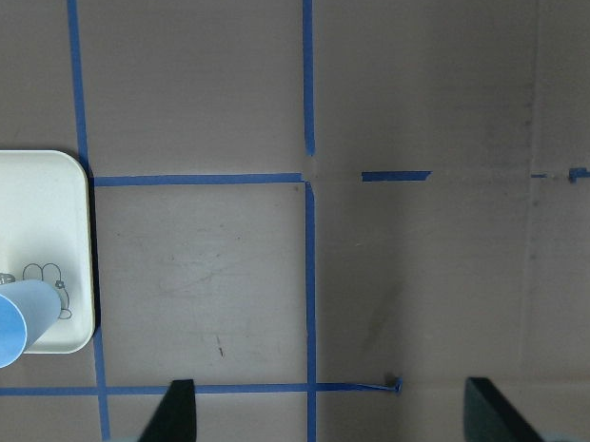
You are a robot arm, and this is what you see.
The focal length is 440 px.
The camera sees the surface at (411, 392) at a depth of 0.507 metres.
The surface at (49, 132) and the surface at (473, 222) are 0.467 metres apart.
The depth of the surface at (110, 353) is 0.503 metres.
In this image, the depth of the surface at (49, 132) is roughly 0.470 metres.
